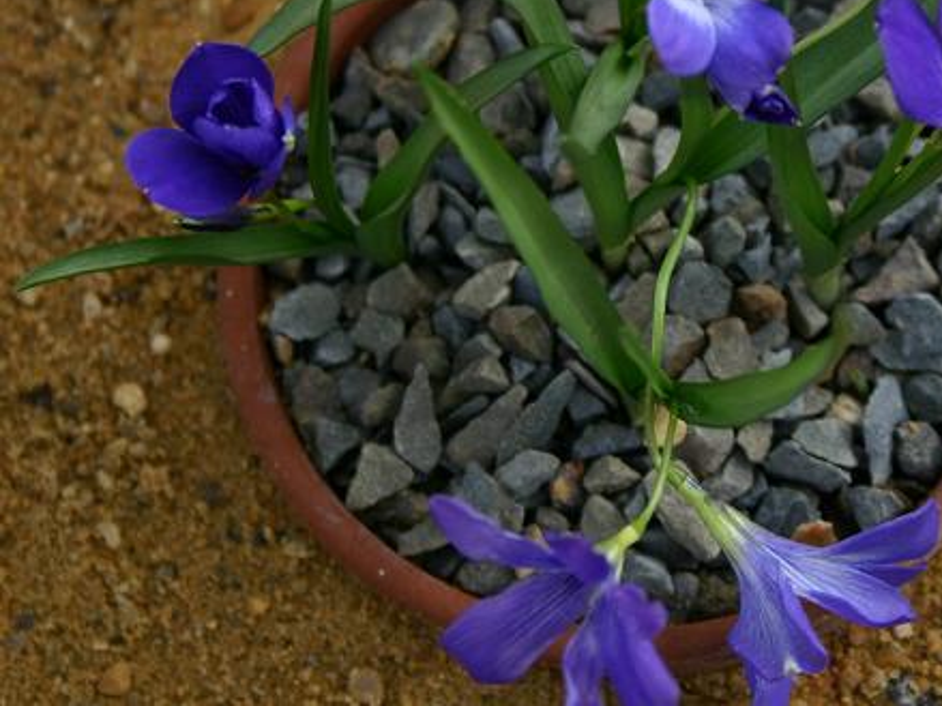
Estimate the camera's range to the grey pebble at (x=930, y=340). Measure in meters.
0.510
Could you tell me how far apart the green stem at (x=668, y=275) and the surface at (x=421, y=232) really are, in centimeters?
8.2
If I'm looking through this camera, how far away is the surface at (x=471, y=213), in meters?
0.524
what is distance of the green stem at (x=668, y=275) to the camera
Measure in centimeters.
46.0
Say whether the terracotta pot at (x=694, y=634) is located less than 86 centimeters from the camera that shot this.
Yes
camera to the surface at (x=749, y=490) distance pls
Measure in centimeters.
50.2
